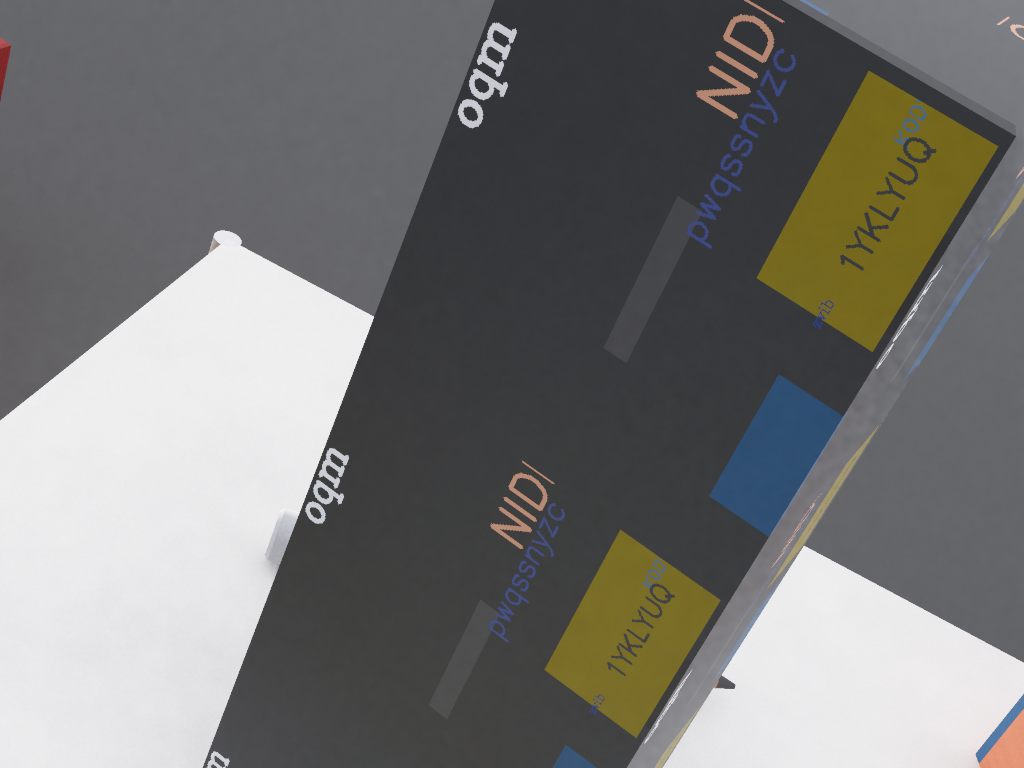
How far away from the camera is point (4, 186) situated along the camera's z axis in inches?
116.78

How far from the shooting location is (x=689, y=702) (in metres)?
0.285

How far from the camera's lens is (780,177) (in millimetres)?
199

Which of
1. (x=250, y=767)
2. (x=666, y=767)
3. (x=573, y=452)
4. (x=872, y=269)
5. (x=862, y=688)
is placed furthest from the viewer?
(x=862, y=688)

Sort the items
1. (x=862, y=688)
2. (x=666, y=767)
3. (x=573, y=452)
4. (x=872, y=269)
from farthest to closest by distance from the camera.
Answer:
(x=862, y=688)
(x=666, y=767)
(x=573, y=452)
(x=872, y=269)

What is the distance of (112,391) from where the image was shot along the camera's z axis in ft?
1.382

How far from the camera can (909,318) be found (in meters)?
0.204

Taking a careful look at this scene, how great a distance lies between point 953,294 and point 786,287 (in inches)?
2.14

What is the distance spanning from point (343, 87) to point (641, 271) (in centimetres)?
363.3

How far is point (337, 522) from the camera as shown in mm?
259

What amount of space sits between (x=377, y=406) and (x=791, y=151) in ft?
0.264

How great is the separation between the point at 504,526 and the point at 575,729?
0.115ft

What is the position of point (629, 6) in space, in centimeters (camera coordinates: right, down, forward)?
(1.5, -4.8, 20.1)

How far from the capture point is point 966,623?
2.969 metres

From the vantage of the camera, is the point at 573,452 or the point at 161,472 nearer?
the point at 573,452

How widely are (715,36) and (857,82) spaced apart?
0.019 metres

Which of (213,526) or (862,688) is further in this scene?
(862,688)

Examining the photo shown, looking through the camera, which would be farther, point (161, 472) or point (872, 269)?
point (161, 472)

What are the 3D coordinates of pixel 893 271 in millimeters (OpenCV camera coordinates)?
(47, -14, 196)

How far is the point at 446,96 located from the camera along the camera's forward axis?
3.915 metres

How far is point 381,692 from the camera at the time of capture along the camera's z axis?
10.57 inches

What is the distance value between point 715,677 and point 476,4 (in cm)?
426.8

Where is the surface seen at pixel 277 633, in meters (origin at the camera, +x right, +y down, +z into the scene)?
(-0.041, 0.043, 0.276)
